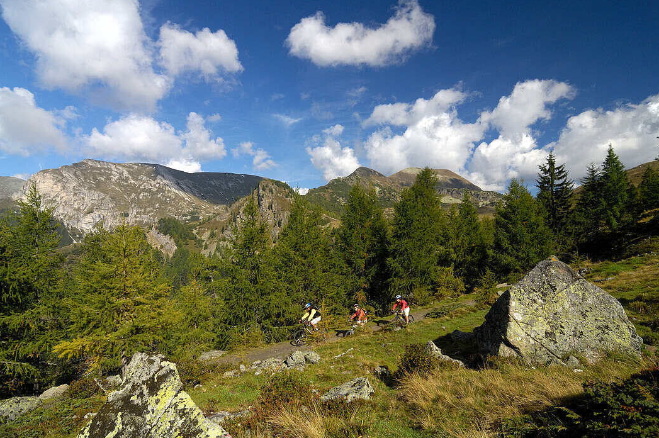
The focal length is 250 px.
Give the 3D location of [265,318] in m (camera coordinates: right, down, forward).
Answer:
(-5.54, 8.68, 22.18)

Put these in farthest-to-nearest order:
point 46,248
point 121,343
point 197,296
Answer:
point 197,296 → point 46,248 → point 121,343

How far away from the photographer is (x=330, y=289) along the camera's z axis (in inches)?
967

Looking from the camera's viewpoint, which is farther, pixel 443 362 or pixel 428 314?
pixel 428 314

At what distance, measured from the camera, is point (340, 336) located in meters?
19.4

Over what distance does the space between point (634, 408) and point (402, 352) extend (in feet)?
35.1

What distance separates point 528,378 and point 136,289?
60.4 ft

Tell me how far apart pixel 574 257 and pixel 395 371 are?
126 ft

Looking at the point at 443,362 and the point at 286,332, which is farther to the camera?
the point at 286,332

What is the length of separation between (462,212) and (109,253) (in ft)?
131

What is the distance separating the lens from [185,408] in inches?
175

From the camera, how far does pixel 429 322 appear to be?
18327 millimetres

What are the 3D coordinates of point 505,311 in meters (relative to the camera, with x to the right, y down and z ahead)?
(6.70, 3.54, 9.54)

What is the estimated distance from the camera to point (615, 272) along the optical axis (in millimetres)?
20058

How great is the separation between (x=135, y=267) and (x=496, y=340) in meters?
19.0

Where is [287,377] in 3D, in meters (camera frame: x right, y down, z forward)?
(-1.32, 5.14, 8.22)

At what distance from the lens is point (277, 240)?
84.0ft

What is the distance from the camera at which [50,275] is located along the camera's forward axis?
18495mm

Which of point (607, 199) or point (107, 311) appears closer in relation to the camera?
point (107, 311)

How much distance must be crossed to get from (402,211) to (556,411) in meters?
22.9

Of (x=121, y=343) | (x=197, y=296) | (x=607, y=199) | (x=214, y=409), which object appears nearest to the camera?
(x=214, y=409)

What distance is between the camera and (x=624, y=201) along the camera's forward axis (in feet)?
126

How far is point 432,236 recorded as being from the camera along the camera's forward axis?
29118 millimetres
